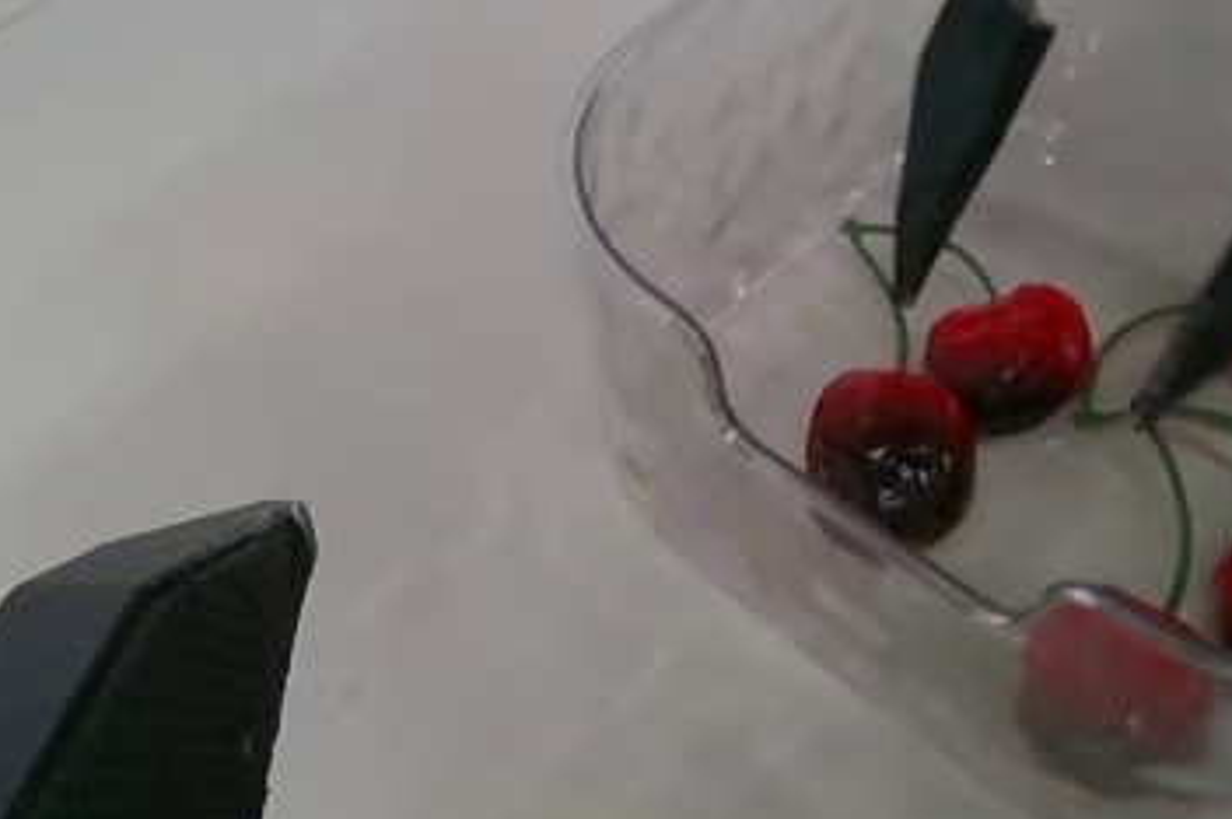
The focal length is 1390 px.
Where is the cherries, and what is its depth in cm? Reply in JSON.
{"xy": [1009, 348], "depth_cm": 25.0}
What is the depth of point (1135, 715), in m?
0.205
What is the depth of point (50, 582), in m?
0.077
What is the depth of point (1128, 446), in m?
0.253
